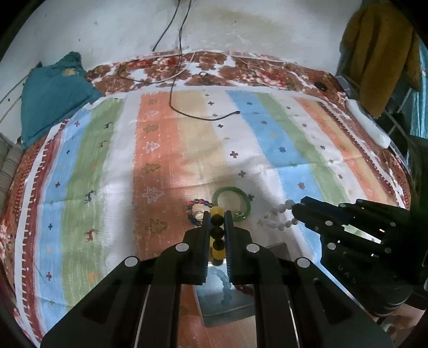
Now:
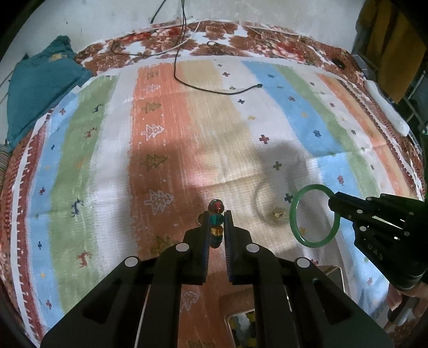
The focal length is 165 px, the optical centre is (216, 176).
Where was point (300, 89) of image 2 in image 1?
[274, 114]
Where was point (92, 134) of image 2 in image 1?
[104, 145]
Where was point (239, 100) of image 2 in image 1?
[219, 125]
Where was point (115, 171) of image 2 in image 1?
[122, 173]
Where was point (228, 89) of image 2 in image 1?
[211, 116]
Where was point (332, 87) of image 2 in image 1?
[308, 109]
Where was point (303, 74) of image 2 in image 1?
[281, 99]
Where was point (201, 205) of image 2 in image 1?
[182, 199]
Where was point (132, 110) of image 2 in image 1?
[136, 130]
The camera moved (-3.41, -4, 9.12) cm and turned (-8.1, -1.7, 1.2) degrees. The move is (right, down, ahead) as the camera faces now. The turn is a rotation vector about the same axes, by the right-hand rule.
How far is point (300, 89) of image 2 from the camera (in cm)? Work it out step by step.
In image 1: (274, 114)
Lens distortion: too large to triangulate
Depth by eye ≈ 39.7 cm
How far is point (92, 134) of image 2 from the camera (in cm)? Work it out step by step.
In image 1: (104, 145)
Lens distortion: too large to triangulate
Depth by eye ≈ 25.4 cm
